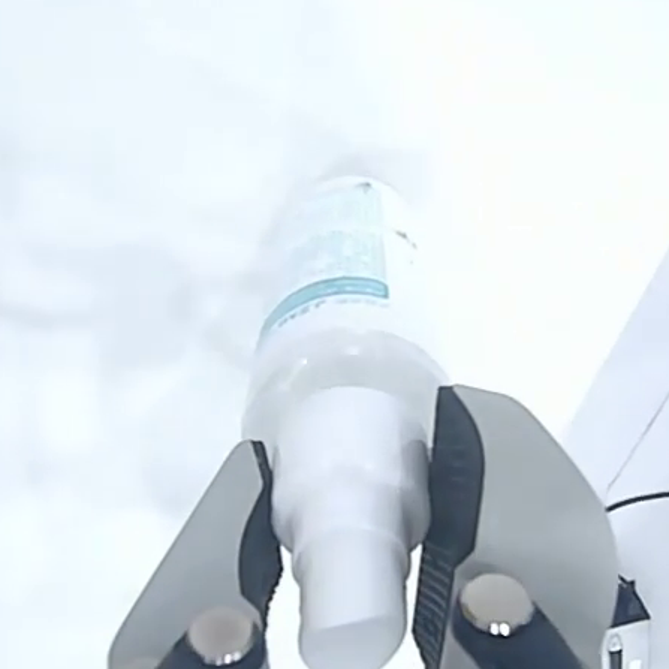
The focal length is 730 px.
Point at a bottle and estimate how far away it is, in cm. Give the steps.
Location: (346, 379)
Edge pixels: (244, 419), (428, 438)
Apparent size = sqrt((428 - 244)**2 + (438 - 419)**2) = 185 px
True size ~ 3.2 cm
Distance = focal length * true size / apparent size = 730 * 3.2 / 185 = 12.6 cm
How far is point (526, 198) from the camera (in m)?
0.223
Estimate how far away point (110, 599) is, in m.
0.300
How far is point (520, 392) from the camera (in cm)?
26.5
